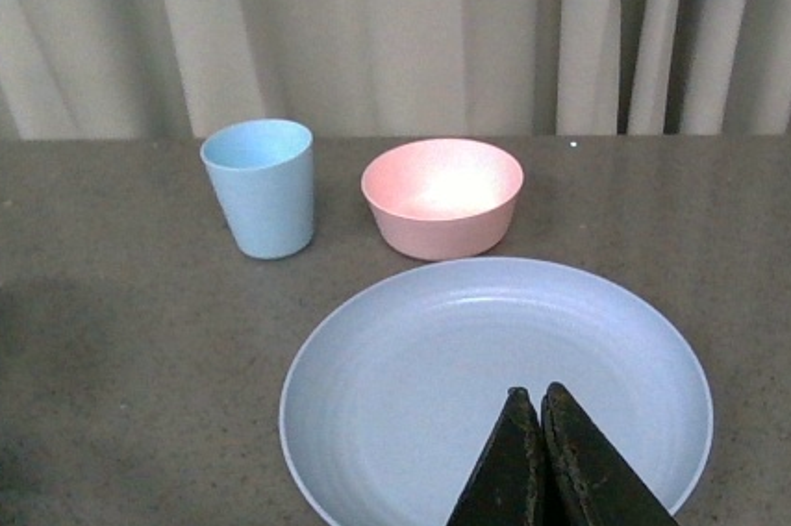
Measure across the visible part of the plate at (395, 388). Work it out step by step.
Physical span ≈ 22.0 cm
Edge pixels: (284, 451), (694, 355)
Span in pixels = √((694 − 284)² + (451 − 355)²) = 421 px
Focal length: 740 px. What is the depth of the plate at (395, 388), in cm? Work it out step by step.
Depth = focal length × physical span / span in pixels = 740 × 22.0 / 421 = 38.7 cm
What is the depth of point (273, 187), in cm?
50.4
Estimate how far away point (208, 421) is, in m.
0.41
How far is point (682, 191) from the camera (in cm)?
62.4
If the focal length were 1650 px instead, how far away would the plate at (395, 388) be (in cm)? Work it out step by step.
Depth = focal length × physical span / span in pixels = 1650 × 22.0 / 421 = 86.2 cm
